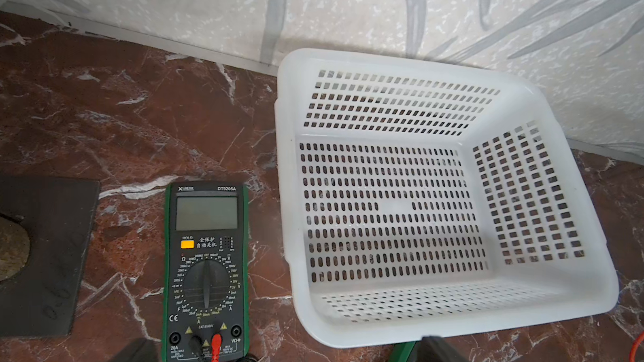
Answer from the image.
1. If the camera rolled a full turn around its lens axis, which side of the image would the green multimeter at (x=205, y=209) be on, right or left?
Left.
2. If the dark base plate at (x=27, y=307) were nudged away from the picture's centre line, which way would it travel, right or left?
Left.
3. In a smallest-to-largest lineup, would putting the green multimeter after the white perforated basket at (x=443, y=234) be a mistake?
Yes.
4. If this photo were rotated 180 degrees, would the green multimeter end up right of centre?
Yes.
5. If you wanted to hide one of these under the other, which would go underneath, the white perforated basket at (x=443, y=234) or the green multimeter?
The green multimeter.
